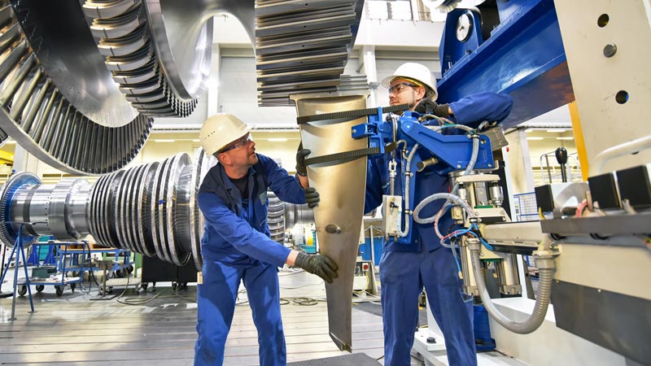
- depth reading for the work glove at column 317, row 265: 1.79 m
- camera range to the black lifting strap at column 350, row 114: 1.83 m
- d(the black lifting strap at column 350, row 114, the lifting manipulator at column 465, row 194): 0.67 m
